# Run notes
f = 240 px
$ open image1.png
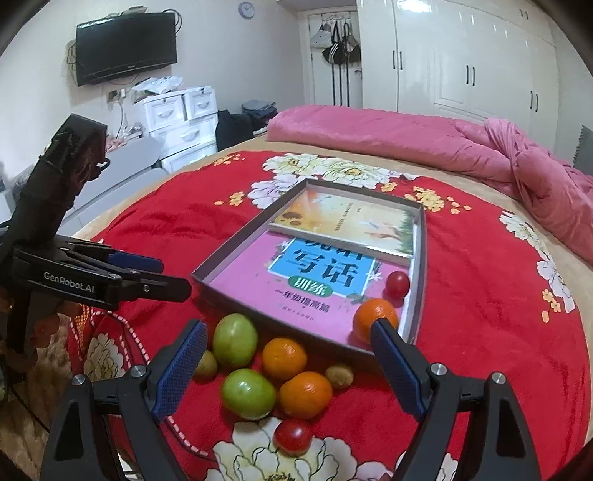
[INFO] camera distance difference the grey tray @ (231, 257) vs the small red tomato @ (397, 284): 61 mm
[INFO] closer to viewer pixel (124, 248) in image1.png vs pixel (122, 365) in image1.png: Pixel (122, 365) in image1.png
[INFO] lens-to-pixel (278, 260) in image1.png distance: 291 mm
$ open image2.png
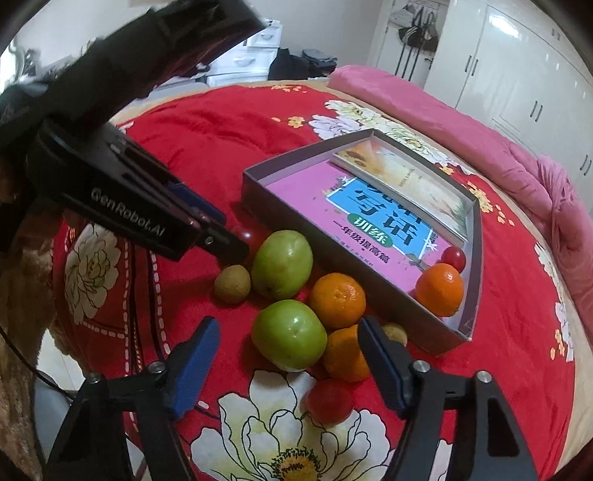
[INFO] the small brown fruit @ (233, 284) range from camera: 146 mm
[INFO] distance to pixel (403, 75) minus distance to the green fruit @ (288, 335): 2261 mm
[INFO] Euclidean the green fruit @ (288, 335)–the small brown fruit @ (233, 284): 56 mm
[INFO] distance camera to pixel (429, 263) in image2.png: 209 mm
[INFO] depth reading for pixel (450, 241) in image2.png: 241 mm
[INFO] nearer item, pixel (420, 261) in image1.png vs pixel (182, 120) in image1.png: Pixel (420, 261) in image1.png
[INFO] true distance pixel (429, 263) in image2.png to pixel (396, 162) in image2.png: 194 mm
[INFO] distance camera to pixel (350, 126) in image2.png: 410 mm
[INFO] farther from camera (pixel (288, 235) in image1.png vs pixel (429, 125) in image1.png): Pixel (429, 125) in image1.png
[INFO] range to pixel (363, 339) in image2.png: 101 mm
